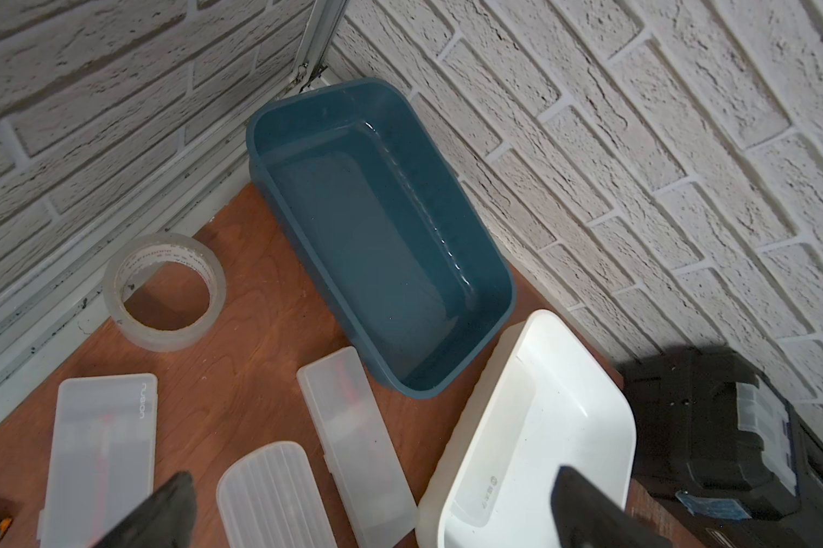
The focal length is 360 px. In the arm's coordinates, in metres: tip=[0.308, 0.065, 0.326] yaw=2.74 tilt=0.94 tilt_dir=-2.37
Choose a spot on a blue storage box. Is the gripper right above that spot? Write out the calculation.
Blue storage box: pixel (440, 372)
Going straight down, the gripper lands at: (224, 441)
Error right in the image ≈ 0.220 m
Error up in the image ≈ 0.066 m
Image right, in the arm's axes = (cos(yaw), sin(yaw)) = (cos(2.74), sin(2.74)) = (-0.920, 0.391)
Image up, in the arm's axes = (-sin(yaw), cos(yaw)) = (-0.391, -0.920)
Move = error right · image right + error up · image up = 0.220 · (-0.920, 0.391) + 0.066 · (-0.391, -0.920) = (-0.228, 0.025) m
Goal = tip + move = (0.308, 0.065) + (-0.228, 0.025) = (0.080, 0.090) m
Distance to move = √((-0.228)² + 0.025²) = 0.229 m
Lined up (within 0.02 m)? 0.229 ≥ 0.02, so no
